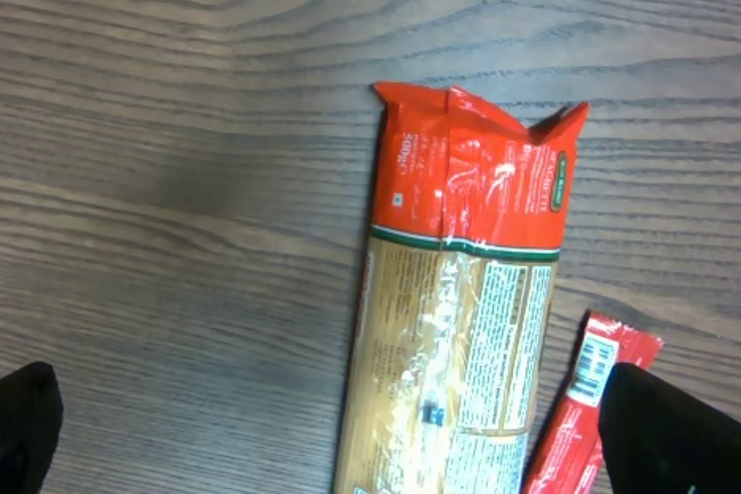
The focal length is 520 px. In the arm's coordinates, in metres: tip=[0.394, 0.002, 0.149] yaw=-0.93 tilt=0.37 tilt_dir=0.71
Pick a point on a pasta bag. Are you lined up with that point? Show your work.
Pasta bag: at (464, 319)
Going straight down, the gripper lands at: (331, 252)
Offset right in the picture: about 0.056 m
Offset up in the picture: about -0.022 m
Picture right, in the arm's axes = (cos(yaw), sin(yaw)) = (cos(-0.93), sin(-0.93)) = (0.598, -0.802)
Picture up, in the arm's axes = (-sin(yaw), cos(yaw)) = (0.802, 0.598)
Move = offset right * picture right + offset up * picture up = 0.056 * (0.598, -0.802) + (-0.022) * (0.802, 0.598) = (0.016, -0.058) m
Goal = tip + move = (0.394, 0.002) + (0.016, -0.058) = (0.410, -0.056) m
Length of the move = sqrt(0.016^2 + (-0.058)^2) = 0.060 m
Lined up (within 0.02 m)? 0.060 >= 0.02, so no
